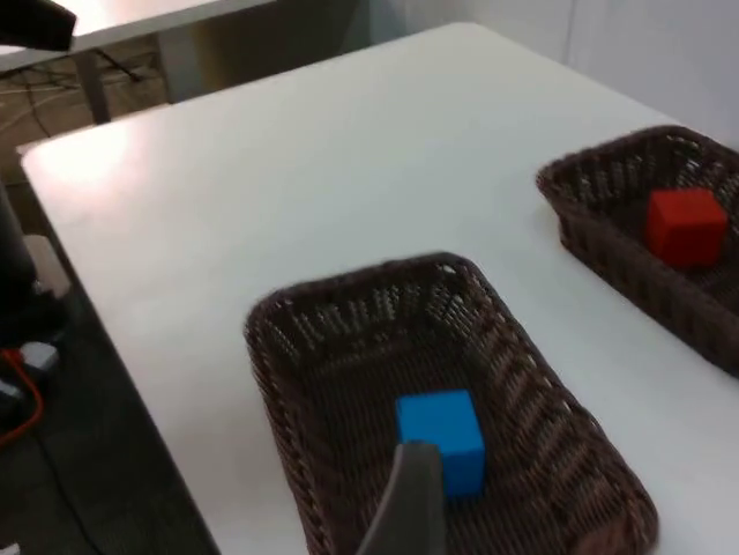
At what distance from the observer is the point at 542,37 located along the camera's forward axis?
1001 millimetres

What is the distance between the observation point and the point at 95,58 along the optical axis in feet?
7.418

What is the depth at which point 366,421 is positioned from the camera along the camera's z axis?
0.525 metres

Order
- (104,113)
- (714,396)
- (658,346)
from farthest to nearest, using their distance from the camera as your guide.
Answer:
(104,113)
(658,346)
(714,396)

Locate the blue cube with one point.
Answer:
[442,439]

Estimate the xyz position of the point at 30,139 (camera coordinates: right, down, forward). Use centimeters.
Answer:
(-112.2, -52.5, 236.2)

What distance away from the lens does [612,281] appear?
0.632 m

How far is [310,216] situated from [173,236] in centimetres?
14.0

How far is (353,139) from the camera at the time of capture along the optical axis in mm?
855

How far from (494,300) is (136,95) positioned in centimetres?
241.0

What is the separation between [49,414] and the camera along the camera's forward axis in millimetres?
1547

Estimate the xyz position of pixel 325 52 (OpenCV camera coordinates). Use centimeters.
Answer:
(-9.3, -52.5, 151.8)

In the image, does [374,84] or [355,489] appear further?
[374,84]

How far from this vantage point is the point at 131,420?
60.11 inches

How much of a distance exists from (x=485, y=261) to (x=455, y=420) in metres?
0.250

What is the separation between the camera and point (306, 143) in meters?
0.851

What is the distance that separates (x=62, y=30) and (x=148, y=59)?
8.724ft

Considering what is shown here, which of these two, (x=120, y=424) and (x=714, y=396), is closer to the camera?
(x=714, y=396)
